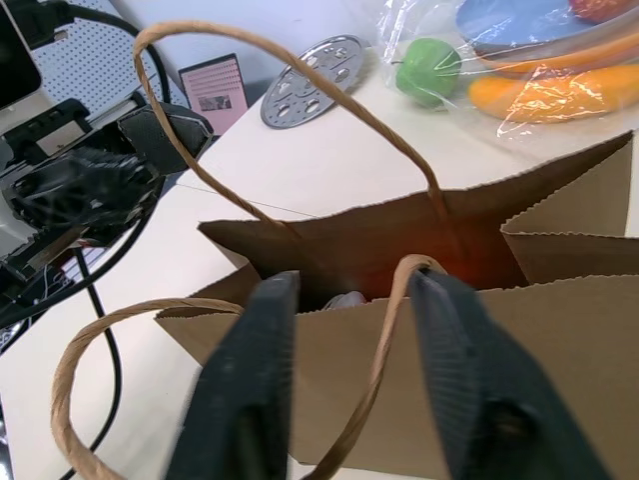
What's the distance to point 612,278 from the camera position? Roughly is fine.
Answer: About 4 in
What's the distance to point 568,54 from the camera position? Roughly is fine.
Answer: About 13 in
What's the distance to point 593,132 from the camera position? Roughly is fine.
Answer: About 13 in
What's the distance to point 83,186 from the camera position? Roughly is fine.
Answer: About 6 in
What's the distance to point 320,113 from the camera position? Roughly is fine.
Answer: About 22 in
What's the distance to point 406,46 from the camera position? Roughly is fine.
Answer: About 17 in
